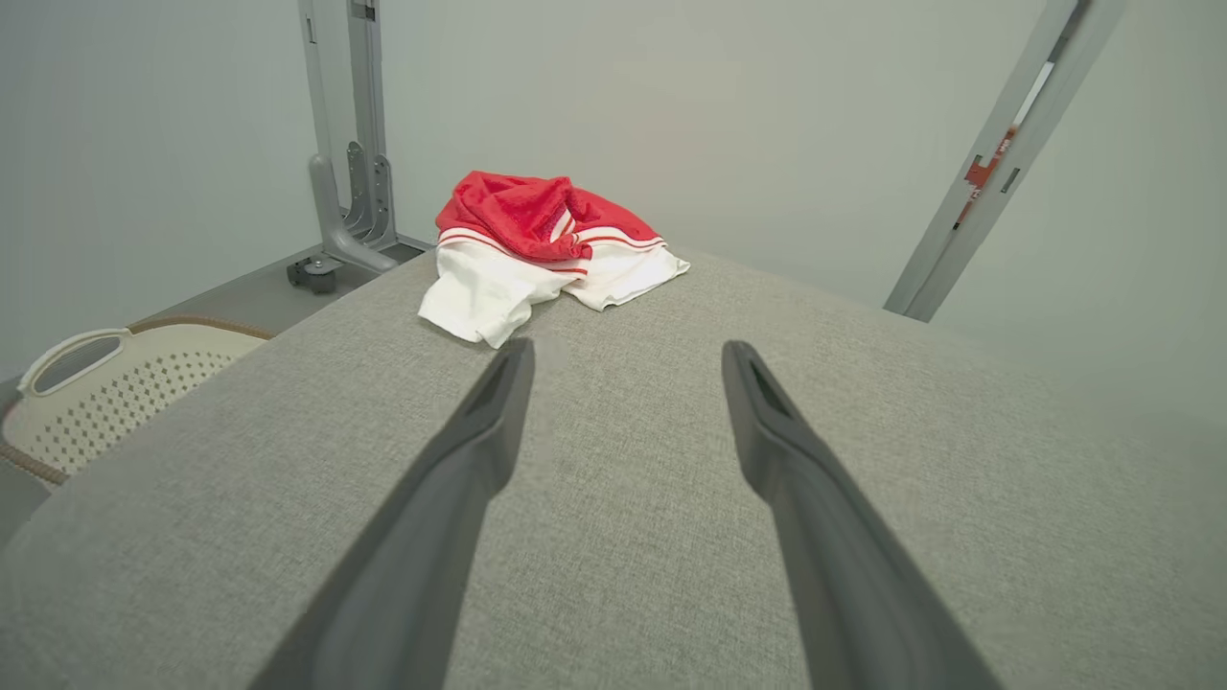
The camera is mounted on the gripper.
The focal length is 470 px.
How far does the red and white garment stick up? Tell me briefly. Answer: It's 37 millimetres tall.
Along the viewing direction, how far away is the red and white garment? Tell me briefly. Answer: The camera is 358 millimetres from the red and white garment.
